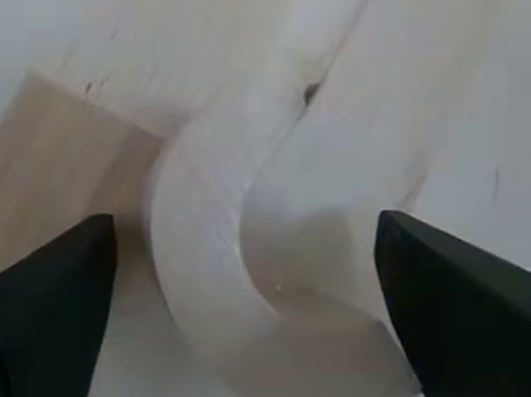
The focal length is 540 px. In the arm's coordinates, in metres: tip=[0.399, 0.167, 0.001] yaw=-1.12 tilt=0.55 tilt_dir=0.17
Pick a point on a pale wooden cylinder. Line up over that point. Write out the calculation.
Pale wooden cylinder: pixel (207, 278)
Going straight down, the gripper lands at: (243, 235)
Error right in the image ~ -0.012 m
Error up in the image ~ -0.006 m
Image right, in the arm's axes = (cos(yaw), sin(yaw)) = (cos(-1.12), sin(-1.12)) = (0.436, -0.900)
Image up, in the arm's axes = (-sin(yaw), cos(yaw)) = (0.900, 0.436)
Move = error right * image right + error up * image up = -0.012 * (0.436, -0.900) + (-0.006) * (0.900, 0.436) = (-0.011, 0.008) m
Target = tip + move = (0.399, 0.167) + (-0.011, 0.008) = (0.388, 0.175) m
Distance to move = sqrt((-0.011)**2 + 0.008**2) = 0.014 m
Already lined up (within 0.02 m)? 0.014 < 0.02, so yes
